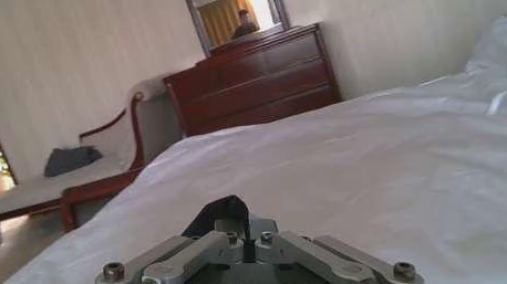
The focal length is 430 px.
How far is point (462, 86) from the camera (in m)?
1.083
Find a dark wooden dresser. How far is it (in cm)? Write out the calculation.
Position in the image: (260, 79)
Endpoints: (173, 102), (328, 59)
Span in pixels = √((328 - 173)² + (102 - 59)²) = 161 px
Physical span ≈ 109.0 cm
Depth = focal length × physical span / span in pixels = 430 × 109.0 / 161 = 291.1 cm
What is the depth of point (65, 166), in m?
3.567
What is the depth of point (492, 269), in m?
0.396
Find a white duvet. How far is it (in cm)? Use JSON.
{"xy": [449, 176], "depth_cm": 58.2}
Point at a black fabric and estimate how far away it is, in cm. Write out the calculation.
Position in the image: (63, 161)
Endpoints: (46, 165), (95, 149)
Span in pixels = √((95 - 46)² + (165 - 149)²) = 52 px
Physical span ≈ 42.7 cm
Depth = focal length × physical span / span in pixels = 430 × 42.7 / 52 = 353.1 cm
